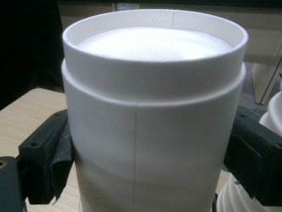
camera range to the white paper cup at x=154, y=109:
5.0 centimeters
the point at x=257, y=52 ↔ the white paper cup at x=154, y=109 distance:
158.3 centimeters
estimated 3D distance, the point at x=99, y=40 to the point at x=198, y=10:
145.4 centimeters
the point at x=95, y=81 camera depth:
5.0 centimeters
